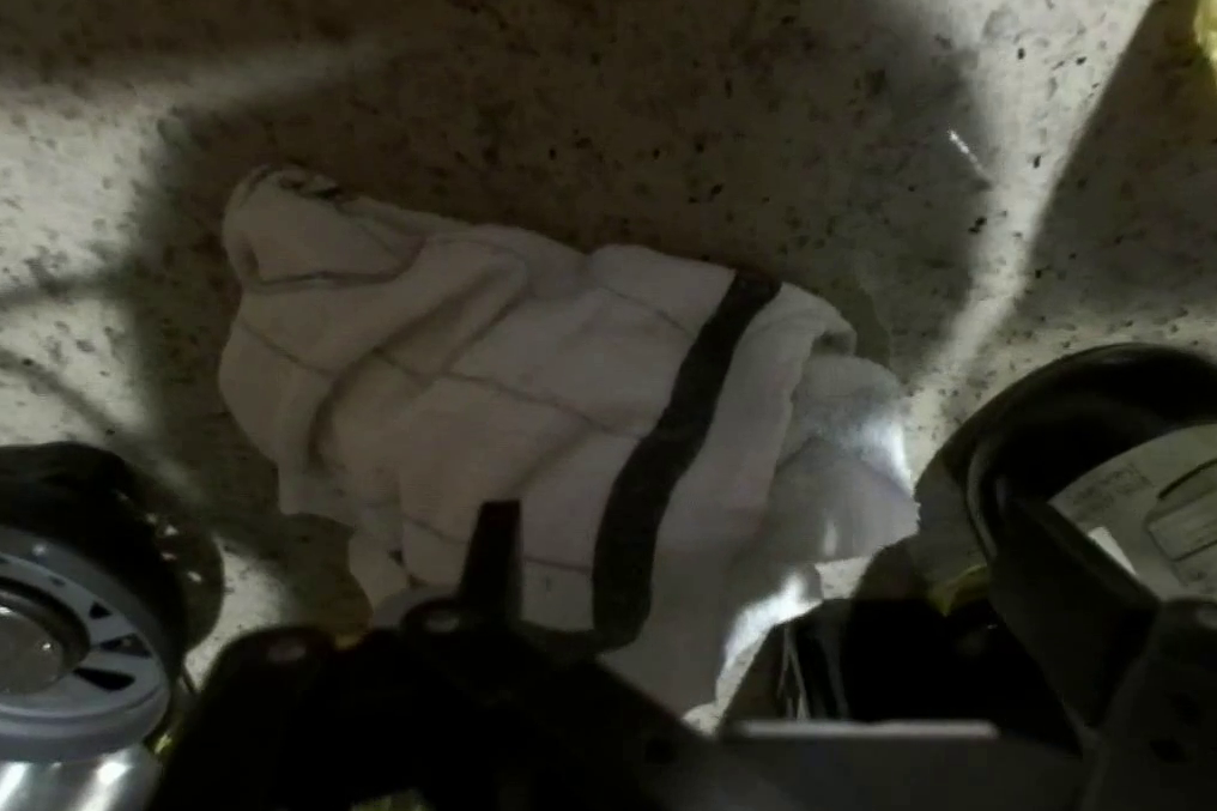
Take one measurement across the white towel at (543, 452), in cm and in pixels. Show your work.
Real span ≈ 16.3 cm
Opposite edges: (221, 376), (901, 537)
Span in pixels = √((901 − 221)² + (537 − 376)²) = 699 px
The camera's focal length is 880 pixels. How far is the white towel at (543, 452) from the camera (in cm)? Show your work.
Depth = focal length × real span ÷ span in pixels = 880 × 16.3 ÷ 699 = 20.5 cm
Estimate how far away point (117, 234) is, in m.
0.219
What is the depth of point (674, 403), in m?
0.199
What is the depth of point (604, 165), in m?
0.212
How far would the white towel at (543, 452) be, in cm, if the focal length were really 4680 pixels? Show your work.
Depth = focal length × real span ÷ span in pixels = 4680 × 16.3 ÷ 699 = 109.1 cm
